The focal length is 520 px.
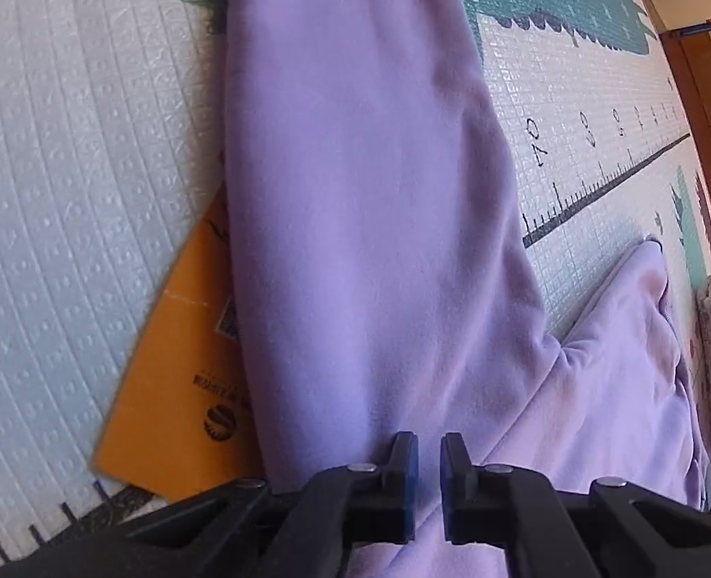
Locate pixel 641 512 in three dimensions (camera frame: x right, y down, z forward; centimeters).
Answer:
(5.2, 4.1, 7.7)

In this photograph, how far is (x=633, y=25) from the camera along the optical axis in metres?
0.60

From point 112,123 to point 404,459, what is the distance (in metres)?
0.12

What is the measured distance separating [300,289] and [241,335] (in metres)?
0.02

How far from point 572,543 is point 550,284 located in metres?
0.21

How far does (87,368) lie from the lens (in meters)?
0.11

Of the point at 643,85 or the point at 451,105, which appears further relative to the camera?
the point at 643,85

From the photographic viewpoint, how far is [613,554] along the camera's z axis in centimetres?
7.2

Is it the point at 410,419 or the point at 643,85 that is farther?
the point at 643,85

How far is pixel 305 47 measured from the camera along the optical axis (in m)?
0.16

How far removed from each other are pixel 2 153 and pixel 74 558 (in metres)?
0.09

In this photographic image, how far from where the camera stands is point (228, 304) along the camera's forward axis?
0.14 meters

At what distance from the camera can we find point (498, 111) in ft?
0.85

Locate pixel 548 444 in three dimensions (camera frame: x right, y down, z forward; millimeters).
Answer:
(86, 70, 212)

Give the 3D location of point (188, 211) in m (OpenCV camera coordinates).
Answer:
(-0.046, -0.022, 0.135)

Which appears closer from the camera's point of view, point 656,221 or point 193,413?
point 193,413

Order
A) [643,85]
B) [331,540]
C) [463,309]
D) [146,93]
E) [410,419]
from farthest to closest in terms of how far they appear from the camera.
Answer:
[643,85], [463,309], [410,419], [146,93], [331,540]

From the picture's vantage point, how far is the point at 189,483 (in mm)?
122

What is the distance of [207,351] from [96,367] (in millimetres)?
31

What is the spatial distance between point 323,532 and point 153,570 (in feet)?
0.09

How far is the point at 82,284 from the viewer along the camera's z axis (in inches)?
4.44

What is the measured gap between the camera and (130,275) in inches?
4.79

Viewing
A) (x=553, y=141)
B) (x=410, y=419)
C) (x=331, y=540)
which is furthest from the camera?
(x=553, y=141)
